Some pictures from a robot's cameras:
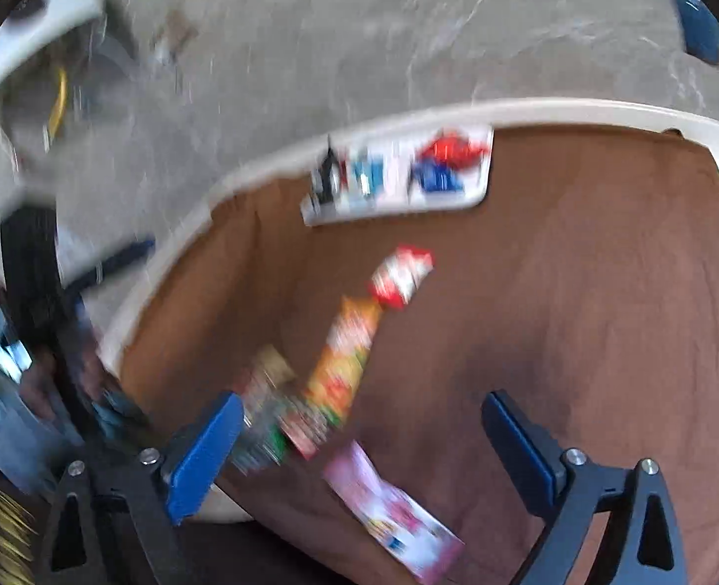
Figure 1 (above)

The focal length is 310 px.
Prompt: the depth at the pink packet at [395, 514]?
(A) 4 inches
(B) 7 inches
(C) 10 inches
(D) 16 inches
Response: B

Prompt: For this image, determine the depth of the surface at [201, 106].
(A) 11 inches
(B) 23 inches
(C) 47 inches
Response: B

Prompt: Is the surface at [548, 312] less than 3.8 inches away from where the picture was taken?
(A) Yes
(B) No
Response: B

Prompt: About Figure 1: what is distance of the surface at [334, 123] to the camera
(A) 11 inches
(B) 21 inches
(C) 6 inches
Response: B

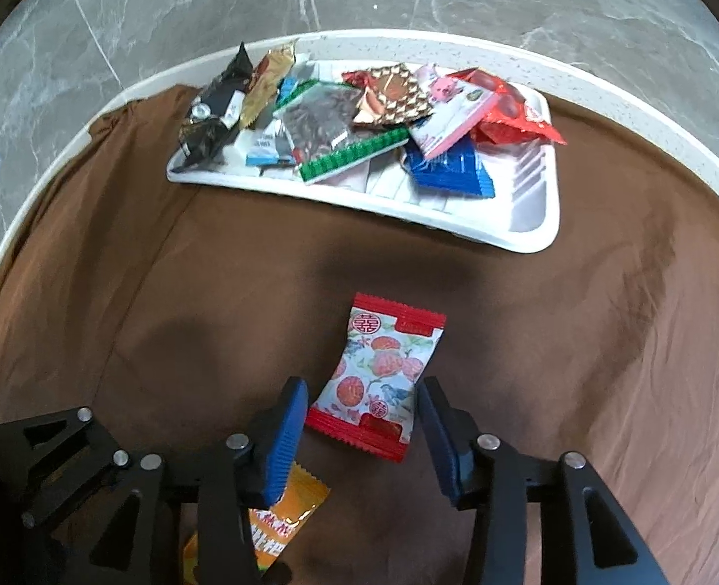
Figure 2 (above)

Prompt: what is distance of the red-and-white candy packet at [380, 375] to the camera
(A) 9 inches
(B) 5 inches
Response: B

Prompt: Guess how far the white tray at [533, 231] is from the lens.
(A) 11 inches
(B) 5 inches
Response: B

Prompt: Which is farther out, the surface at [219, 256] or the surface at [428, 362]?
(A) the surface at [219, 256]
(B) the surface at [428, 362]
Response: A

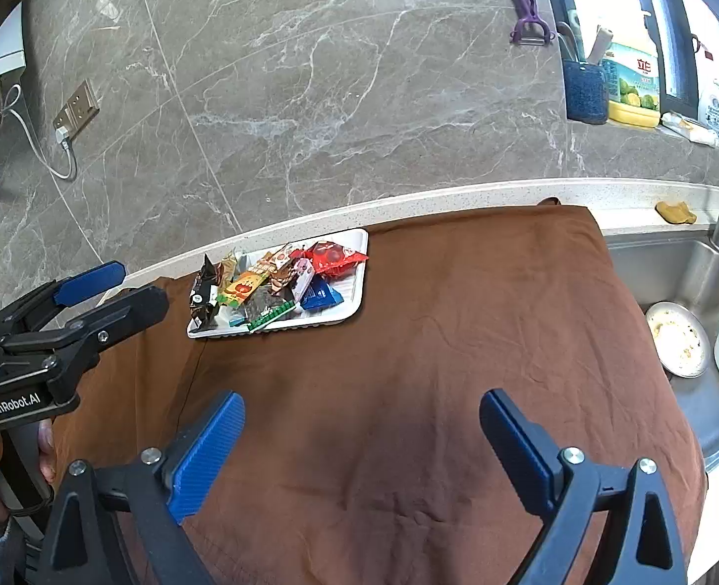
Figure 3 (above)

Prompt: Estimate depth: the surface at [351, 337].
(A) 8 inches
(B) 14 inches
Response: B

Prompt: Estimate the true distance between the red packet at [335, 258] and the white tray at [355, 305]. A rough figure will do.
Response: 3 inches

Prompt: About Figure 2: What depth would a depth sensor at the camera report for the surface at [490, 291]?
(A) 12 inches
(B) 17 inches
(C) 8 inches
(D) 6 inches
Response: D

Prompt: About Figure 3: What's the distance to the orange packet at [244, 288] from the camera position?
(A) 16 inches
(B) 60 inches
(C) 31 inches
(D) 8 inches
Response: A

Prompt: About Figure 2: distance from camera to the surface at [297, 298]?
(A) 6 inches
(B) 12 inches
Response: A

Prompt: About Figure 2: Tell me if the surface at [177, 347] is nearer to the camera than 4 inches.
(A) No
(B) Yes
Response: A

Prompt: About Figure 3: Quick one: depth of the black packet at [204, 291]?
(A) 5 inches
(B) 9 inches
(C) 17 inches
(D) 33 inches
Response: C

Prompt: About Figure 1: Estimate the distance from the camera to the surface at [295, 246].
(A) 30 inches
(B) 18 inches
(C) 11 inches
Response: B

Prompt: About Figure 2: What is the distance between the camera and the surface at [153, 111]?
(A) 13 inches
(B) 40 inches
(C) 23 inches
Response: A

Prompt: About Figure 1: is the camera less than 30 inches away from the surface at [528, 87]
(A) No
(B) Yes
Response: B

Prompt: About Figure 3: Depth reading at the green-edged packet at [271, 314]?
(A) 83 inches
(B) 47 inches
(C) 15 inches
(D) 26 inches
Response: C

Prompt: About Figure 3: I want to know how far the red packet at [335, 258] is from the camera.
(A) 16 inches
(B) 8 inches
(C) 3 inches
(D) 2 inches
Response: A

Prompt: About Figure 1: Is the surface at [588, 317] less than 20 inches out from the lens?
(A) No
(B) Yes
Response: B

